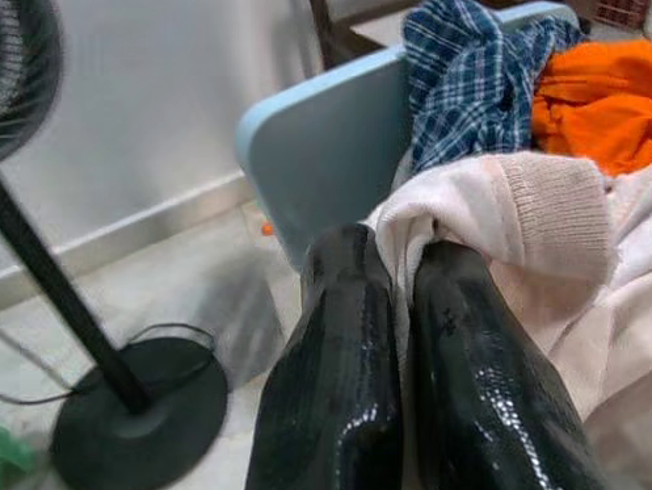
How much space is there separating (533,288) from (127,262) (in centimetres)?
122.5

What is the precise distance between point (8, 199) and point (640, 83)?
68.2 centimetres

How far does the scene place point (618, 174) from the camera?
293 mm

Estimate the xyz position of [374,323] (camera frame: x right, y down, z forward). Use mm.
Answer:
(6, 10, 67)

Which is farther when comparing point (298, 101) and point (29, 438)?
point (29, 438)

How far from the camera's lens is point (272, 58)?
45.73 inches

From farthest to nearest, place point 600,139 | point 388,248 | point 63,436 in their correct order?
point 63,436, point 600,139, point 388,248

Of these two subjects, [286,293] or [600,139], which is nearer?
[600,139]

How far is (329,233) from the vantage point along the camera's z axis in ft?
0.281

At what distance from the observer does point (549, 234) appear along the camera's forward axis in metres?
0.082

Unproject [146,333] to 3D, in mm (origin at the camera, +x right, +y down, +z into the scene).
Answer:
(-354, 173, 1065)

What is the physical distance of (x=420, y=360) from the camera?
2.75 inches

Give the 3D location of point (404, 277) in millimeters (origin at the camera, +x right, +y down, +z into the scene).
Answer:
(12, 5, 80)

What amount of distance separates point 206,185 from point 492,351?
123.2cm

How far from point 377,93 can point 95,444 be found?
2.568 ft

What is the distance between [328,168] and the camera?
1.479ft

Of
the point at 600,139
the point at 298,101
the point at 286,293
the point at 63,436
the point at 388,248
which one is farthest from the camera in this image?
the point at 286,293

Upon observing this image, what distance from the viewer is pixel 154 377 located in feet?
3.190

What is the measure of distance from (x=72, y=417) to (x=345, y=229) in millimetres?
997

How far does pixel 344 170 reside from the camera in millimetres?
460

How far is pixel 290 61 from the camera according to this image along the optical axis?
118.6 centimetres

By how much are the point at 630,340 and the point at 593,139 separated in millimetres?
134
